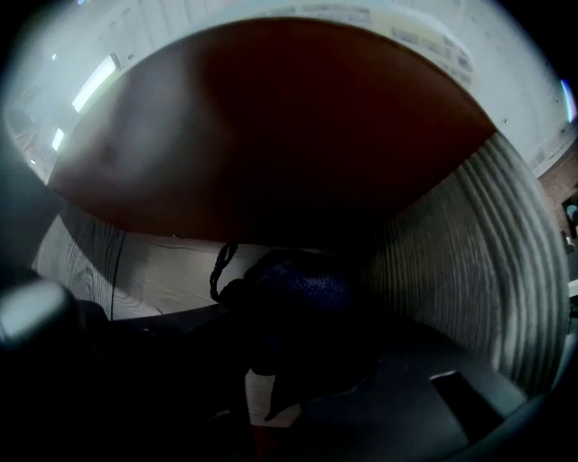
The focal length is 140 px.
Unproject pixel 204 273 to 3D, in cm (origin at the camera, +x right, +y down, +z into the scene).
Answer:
(-8.4, 4.3, 11.7)

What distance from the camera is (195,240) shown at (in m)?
0.128

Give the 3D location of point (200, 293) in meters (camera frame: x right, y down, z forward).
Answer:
(-0.087, 0.062, 0.110)

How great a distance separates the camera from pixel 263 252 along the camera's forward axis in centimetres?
12.4

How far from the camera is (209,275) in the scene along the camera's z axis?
117 millimetres

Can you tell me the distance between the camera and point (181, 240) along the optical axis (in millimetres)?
127

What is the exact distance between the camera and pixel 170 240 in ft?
0.417

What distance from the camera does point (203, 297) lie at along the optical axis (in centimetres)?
10.9

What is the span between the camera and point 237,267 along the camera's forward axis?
120 millimetres

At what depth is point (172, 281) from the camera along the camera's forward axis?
0.112 m

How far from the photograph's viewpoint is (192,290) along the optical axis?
11.1cm
